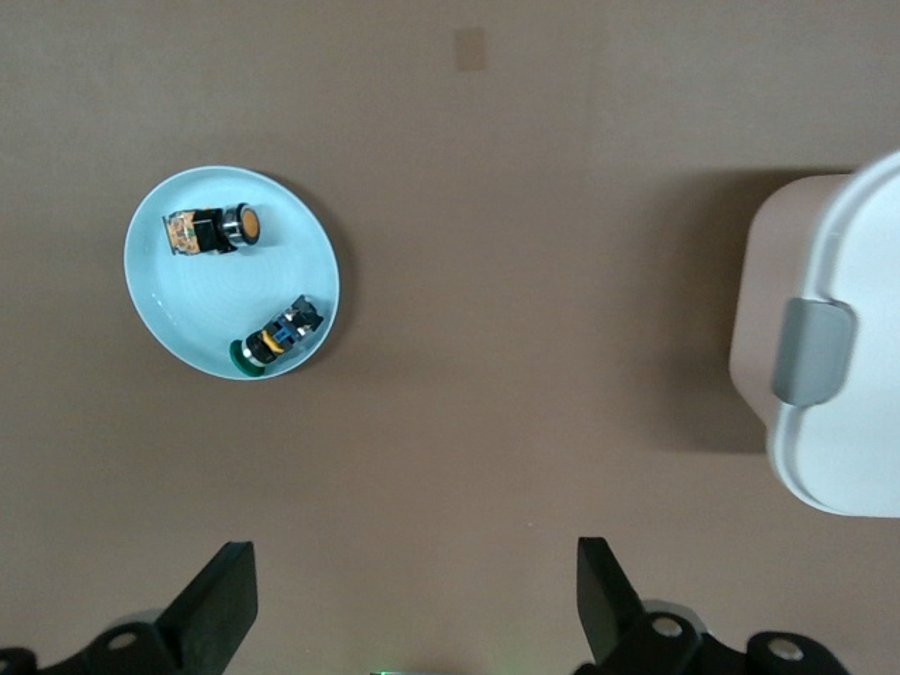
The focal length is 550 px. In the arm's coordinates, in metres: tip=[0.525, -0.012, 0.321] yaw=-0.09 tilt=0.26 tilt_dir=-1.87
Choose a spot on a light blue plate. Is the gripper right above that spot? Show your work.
Light blue plate: pixel (204, 301)
Where the gripper would land: (461, 288)
Error right in the picture ≈ -0.231 m
Error up in the picture ≈ -0.010 m
Picture right, in the arm's axes = (cos(yaw), sin(yaw)) = (cos(-0.09), sin(-0.09)) = (0.996, -0.090)
Picture up, in the arm's axes = (-sin(yaw), cos(yaw)) = (0.090, 0.996)
Move = error right · picture right + error up · picture up = -0.231 · (0.996, -0.090) + (-0.010) · (0.090, 0.996) = (-0.231, 0.011) m
New position = tip + move = (0.525, -0.012) + (-0.231, 0.011) = (0.294, -0.001) m
Distance to move = √((-0.231)² + 0.011²) = 0.231 m
Lined up (within 0.02 m)? 0.231 ≥ 0.02, so no
